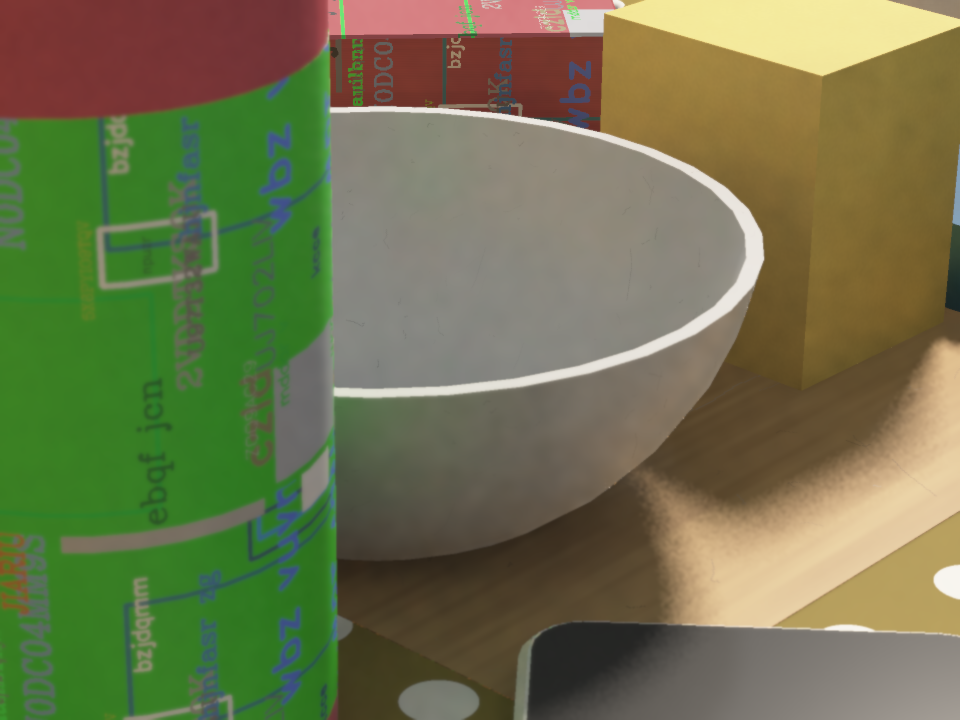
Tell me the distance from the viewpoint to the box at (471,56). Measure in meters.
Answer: 0.639 m.
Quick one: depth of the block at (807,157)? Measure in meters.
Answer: The camera is 0.502 m from the block at (807,157).
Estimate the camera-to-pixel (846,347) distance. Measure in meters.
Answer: It's 0.528 m away.
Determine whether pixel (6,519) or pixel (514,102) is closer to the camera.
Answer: Pixel (6,519) is in front.
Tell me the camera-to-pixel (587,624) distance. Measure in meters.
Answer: 0.422 m.
